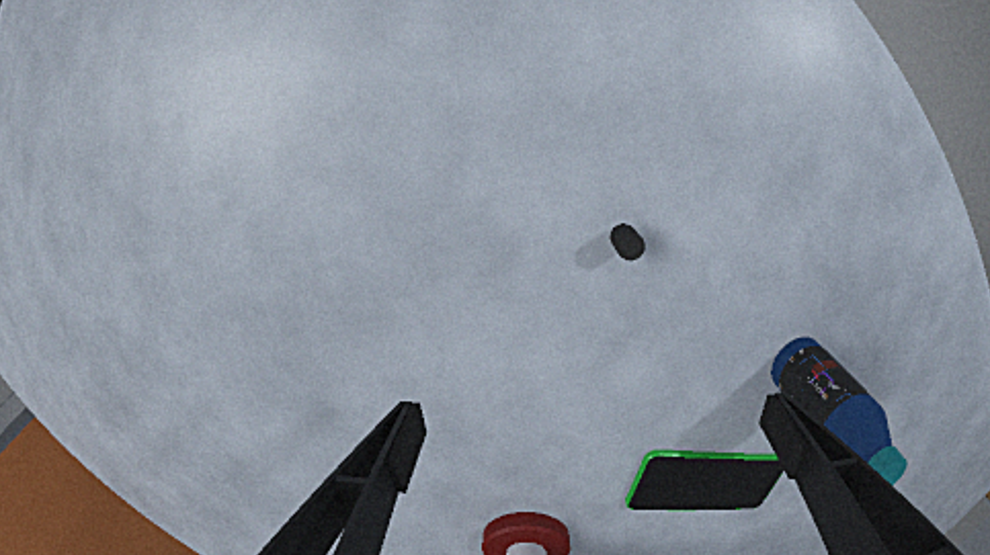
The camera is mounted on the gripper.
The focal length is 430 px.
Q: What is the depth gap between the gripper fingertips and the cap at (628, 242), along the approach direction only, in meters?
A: 0.162m
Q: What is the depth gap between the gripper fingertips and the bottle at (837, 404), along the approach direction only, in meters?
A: 0.113m
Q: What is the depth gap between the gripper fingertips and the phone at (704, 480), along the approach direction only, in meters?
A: 0.184m
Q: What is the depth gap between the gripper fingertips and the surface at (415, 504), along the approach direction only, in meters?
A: 0.178m
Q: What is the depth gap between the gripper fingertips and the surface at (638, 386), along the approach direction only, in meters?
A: 0.188m
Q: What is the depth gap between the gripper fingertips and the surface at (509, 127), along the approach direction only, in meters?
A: 0.183m
